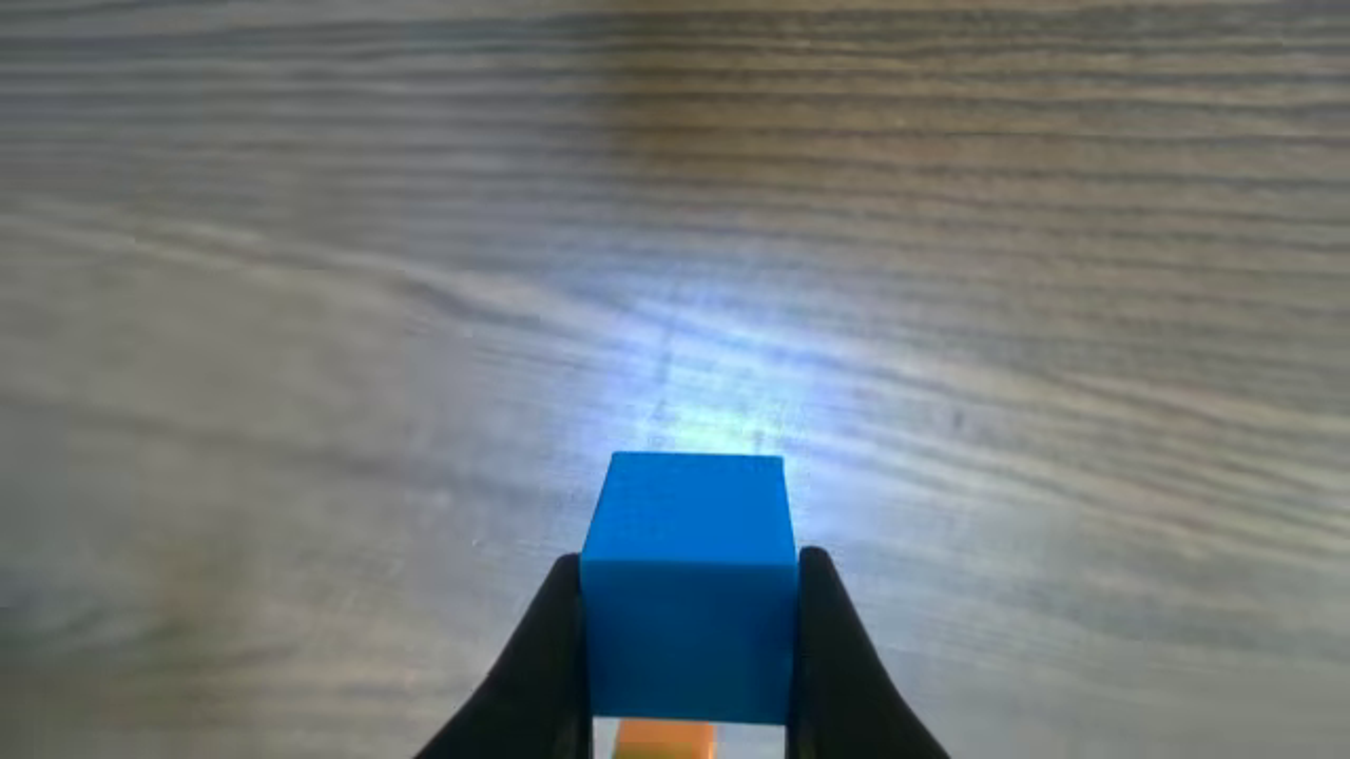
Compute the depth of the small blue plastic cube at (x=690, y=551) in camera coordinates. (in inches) Around 3.3 inches
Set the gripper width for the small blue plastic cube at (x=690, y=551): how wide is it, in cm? Around 2.6 centimeters
